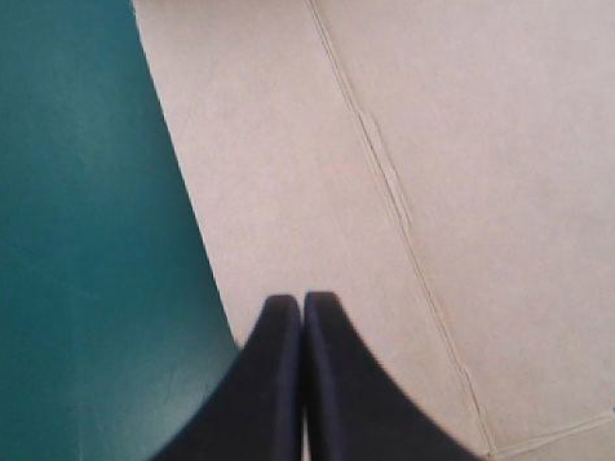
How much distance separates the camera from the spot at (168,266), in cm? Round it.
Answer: It's roughly 36cm from the lens.
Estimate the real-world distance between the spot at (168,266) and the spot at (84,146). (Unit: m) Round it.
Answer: Close to 0.09m.
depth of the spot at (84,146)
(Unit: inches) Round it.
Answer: Close to 15in.
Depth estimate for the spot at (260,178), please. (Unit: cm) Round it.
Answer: Somewhere near 32cm.
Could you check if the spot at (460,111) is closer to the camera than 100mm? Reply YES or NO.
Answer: NO
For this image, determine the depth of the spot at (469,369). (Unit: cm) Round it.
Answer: Approximately 32cm.
